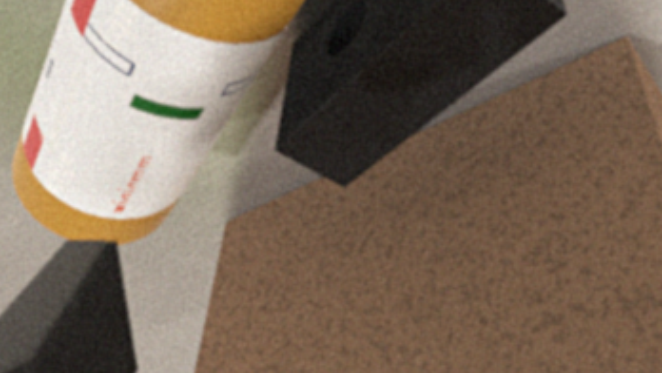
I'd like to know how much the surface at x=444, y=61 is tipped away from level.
0°.

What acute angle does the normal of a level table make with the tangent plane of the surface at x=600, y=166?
0°.

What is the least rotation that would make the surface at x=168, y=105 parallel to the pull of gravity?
77°.

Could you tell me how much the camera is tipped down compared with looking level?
39°.

